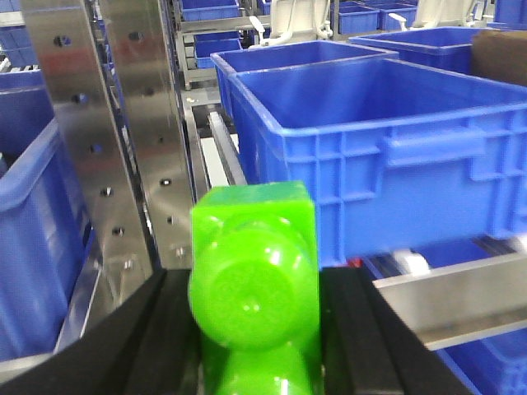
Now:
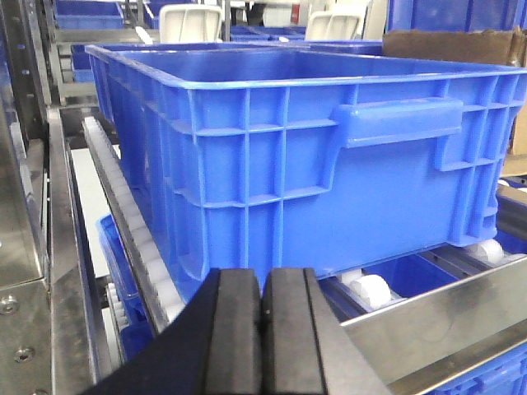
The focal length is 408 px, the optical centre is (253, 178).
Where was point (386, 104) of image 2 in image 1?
[419, 137]
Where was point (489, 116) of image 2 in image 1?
[517, 138]
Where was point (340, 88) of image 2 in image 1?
[383, 128]
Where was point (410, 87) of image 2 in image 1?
[441, 122]
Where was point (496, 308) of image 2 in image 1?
[513, 285]
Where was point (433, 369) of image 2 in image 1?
[456, 323]
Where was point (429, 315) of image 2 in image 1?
[448, 284]
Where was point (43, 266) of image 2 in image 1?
hidden
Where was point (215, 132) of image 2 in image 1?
[298, 160]
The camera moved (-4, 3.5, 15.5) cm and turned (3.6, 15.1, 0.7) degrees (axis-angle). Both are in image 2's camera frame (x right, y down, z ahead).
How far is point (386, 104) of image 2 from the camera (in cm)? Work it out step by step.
Match in image 1: (419, 137)
Lens distortion: small
Without the rotation = (419, 137) rotated by (-3.6, -15.1, -0.7) degrees = (303, 164)
Parallax in x = 303 - 386 = -83 px
Pixels from centre = 303 - 253 = 50 px
Depth = (focal length · move right - pixels from centre · move ahead) / parallax = (408 · (-4) - 50 · 15.5) / (-83) = (-1632 - 775) / (-83) = -2407 / (-83) = 29.0 cm
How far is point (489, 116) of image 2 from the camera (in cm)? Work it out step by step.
Match in image 1: (517, 138)
Lens distortion: small
Without the rotation = (517, 138) rotated by (-3.6, -15.1, -0.7) degrees = (383, 165)
Parallax in x = 383 - 489 = -106 px
Pixels from centre = 383 - 253 = 130 px
Depth = (focal length · move right - pixels from centre · move ahead) / parallax = (408 · (-4) - 130 · 15.5) / (-106) = (-1632 - 2015) / (-106) = -3647 / (-106) = 34.4 cm
